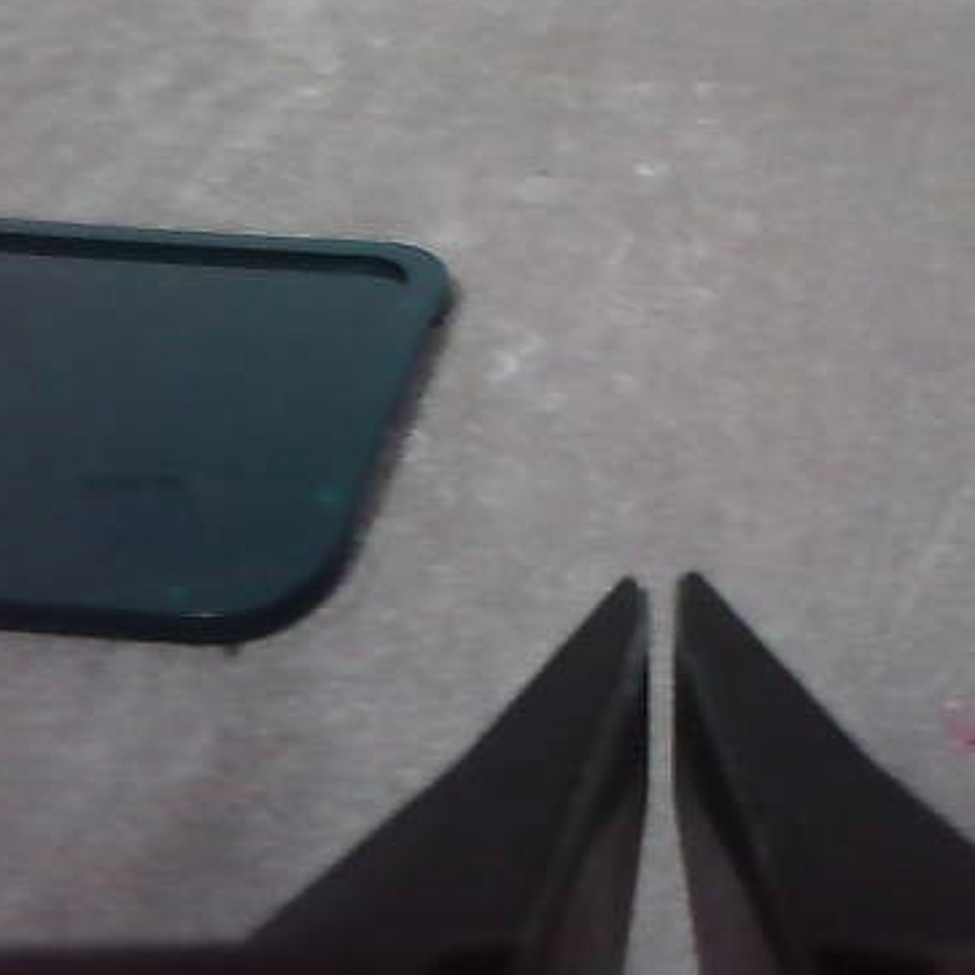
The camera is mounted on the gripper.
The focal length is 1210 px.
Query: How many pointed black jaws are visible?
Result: There are two pointed black jaws.
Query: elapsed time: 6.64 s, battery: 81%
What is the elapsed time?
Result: The elapsed time is 6.64 s.
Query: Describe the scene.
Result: A dark teal, flat object with rounded corners and a raised rim lies on a greyish, mottled surface, cut off by the left edge. Two dark, tapered gripper fingers point up from the bottom, nearly touching at their tips. A small pink patch shows at the right edge.
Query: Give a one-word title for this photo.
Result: Gripper
Query: How far must I translate sideways so my jaws align with the dark green plate at (71, 413)? Answer in cm.
Result: 15.4 to the left
